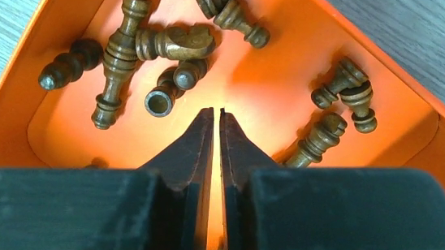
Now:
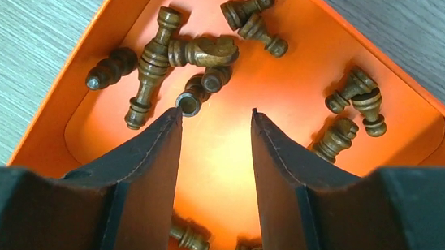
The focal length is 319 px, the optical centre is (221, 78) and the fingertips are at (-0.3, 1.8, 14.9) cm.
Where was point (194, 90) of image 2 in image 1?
[166, 86]
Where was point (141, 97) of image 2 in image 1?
[108, 95]
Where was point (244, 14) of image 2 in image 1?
[220, 0]
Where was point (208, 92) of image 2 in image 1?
[181, 89]
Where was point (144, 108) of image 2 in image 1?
[112, 106]
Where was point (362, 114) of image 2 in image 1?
[351, 108]
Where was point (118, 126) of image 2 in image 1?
[86, 126]
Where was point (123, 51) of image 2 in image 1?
[85, 43]
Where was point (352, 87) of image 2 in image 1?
[340, 80]
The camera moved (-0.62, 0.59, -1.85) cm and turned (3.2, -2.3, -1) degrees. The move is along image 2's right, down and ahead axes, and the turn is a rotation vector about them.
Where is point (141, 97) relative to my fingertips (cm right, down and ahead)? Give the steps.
Match in image 1: (108, 95)
Lens distortion: small
Corrected for the turn = (108, 95) rotated by (-3.2, 2.3, 1) degrees = (121, 111)
Shift in x = 121 - 141 = -20 px
Pixels from centre = 121 - 221 = -100 px
Depth = (focal length * move right - pixels from centre * move ahead) / shift = (319 * (-0.62) - (-100) * (-1.85)) / (-20) = (-197.78 - 185) / (-20) = -382.78 / (-20) = 19.1 cm
Right of the camera = (x - centre x) * depth / focal length = (141 - 221) * 19.1 / 319 = -4.8 cm
Down from the camera = (y - centre y) * depth / focal length = (97 - 78) * 19.1 / 319 = 1.1 cm
Offset = (right, down, depth) - fingertips = (-4.8, 1.1, 19.1) - (-0.3, 1.8, 14.9) = (-4.5, -0.7, 4.2) cm
If I closed now, would that point be between the fingertips? no
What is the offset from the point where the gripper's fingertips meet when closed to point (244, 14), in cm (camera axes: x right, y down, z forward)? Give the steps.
Match in image 1: (220, 0)
Lens distortion: small
Corrected for the turn = (220, 0) rotated by (-3.2, 2.3, 1) degrees = (234, 19)
Shift in x = 234 - 244 = -10 px
Pixels from centre = 234 - 221 = 13 px
Depth = (focal length * move right - pixels from centre * move ahead) / shift = (319 * (-0.62) - 13 * (-1.85)) / (-10) = (-197.78 - (-24.05)) / (-10) = -173.73 / (-10) = 17.4 cm
Right of the camera = (x - centre x) * depth / focal length = (244 - 221) * 17.4 / 319 = 1.3 cm
Down from the camera = (y - centre y) * depth / focal length = (14 - 78) * 17.4 / 319 = -3.5 cm
Offset = (right, down, depth) - fingertips = (1.3, -3.5, 17.4) - (-0.3, 1.8, 14.9) = (1.6, -5.3, 2.5) cm
If I closed now, would that point be between the fingertips? no
